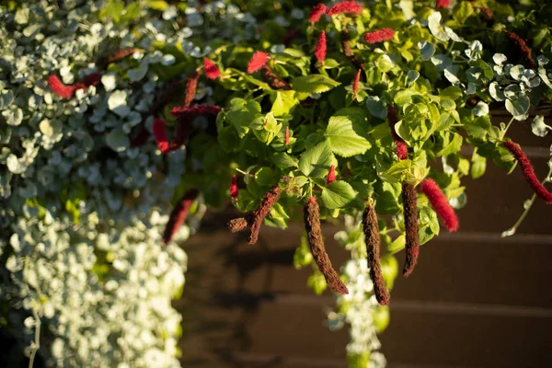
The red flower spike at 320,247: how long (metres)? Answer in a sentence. It's 0.077 m long.
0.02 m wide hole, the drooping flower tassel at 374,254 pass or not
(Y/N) Y
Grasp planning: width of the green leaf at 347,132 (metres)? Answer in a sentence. I'd say 0.033 m.
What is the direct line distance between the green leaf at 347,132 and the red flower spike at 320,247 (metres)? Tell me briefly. ~0.100 m
